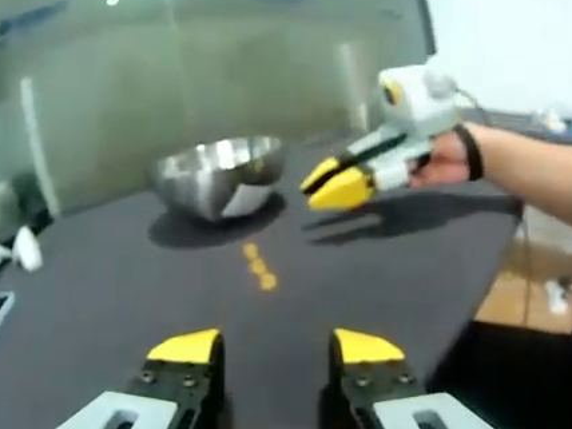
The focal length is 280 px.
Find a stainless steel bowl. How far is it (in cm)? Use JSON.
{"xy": [217, 181], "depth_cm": 30.2}
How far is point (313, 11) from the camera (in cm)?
86.6
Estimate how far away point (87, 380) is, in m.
0.142
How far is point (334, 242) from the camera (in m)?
0.291
